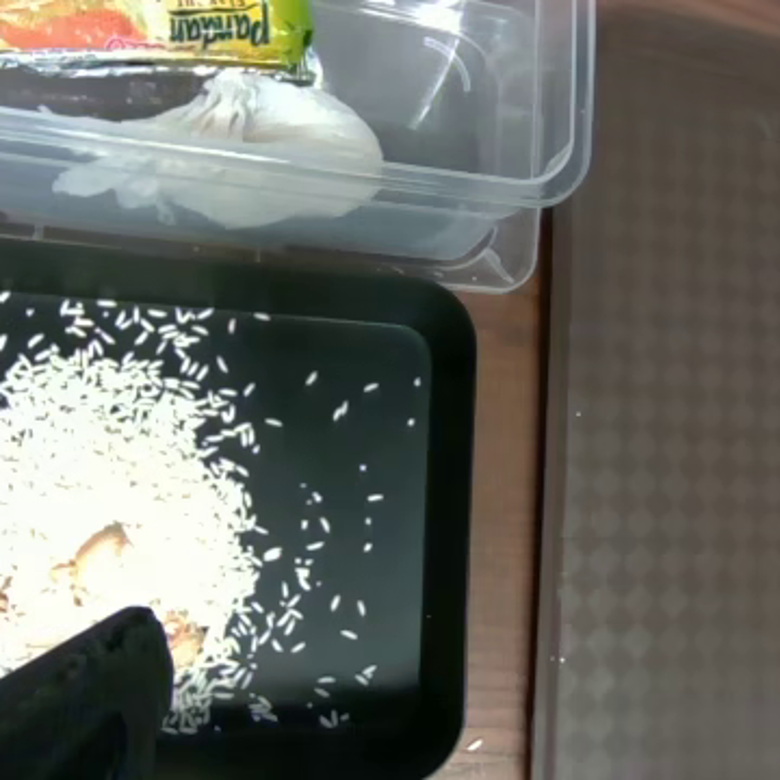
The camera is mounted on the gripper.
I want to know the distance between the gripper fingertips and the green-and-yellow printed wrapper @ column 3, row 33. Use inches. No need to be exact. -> 12 in
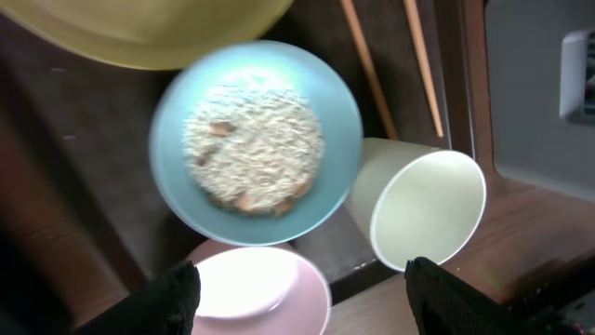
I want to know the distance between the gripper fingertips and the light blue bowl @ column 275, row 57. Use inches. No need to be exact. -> 5 in
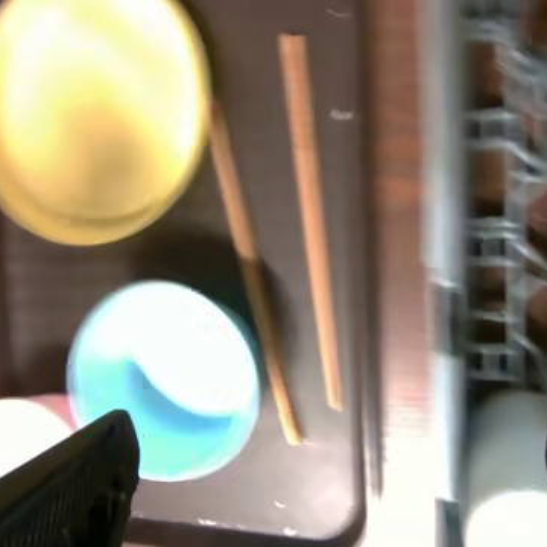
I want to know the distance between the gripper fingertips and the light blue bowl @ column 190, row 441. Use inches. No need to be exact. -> 11 in
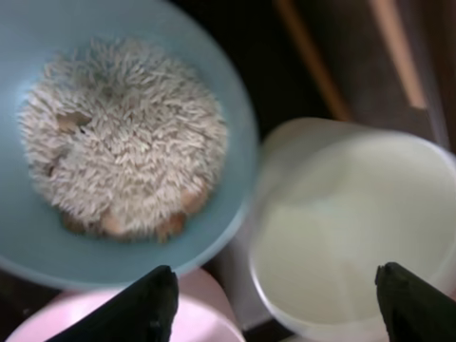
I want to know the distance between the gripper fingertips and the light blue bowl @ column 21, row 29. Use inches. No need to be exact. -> 5 in
